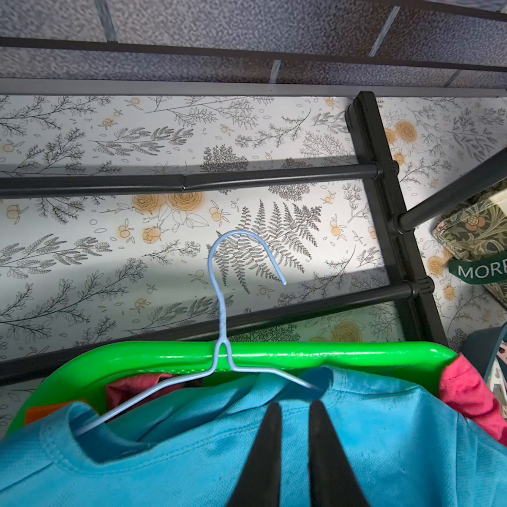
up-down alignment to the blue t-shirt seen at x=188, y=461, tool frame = 4.3 inches down
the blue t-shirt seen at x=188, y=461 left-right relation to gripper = left
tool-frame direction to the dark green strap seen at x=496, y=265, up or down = down
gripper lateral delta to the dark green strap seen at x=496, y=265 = 10.7 inches to the right
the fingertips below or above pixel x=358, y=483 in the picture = above
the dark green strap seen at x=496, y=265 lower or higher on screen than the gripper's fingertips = higher
